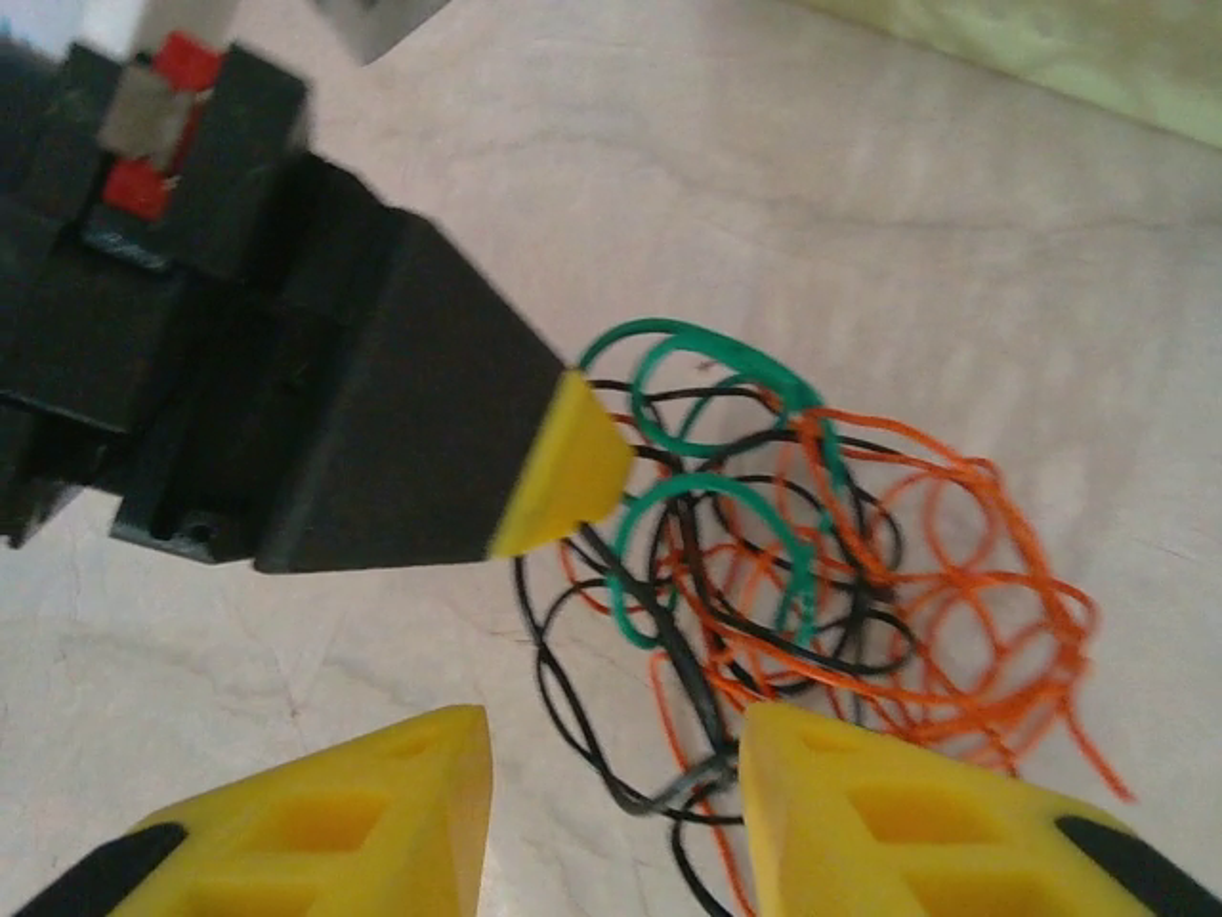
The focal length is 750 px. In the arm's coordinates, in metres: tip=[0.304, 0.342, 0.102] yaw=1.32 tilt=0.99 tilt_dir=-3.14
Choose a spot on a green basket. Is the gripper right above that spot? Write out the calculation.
Green basket: at (1142, 58)
Spot straight below the gripper: (754, 791)
Gap right in the image ≈ 0.113 m
Gap up in the image ≈ 0.153 m
Image right, in the arm's axes = (cos(yaw), sin(yaw)) = (cos(1.32), sin(1.32)) = (0.248, 0.969)
Image up, in the arm's axes = (-sin(yaw), cos(yaw)) = (-0.969, 0.248)
Move = gap right · image right + gap up · image up = 0.113 · (0.248, 0.969) + 0.153 · (-0.969, 0.248) = (-0.120, 0.147) m
New position = tip + move = (0.304, 0.342) + (-0.120, 0.147) = (0.184, 0.489) m
Distance to move = √((-0.120)² + 0.147²) = 0.190 m
Lined up (within 0.02 m)? 0.190 ≥ 0.02, so no
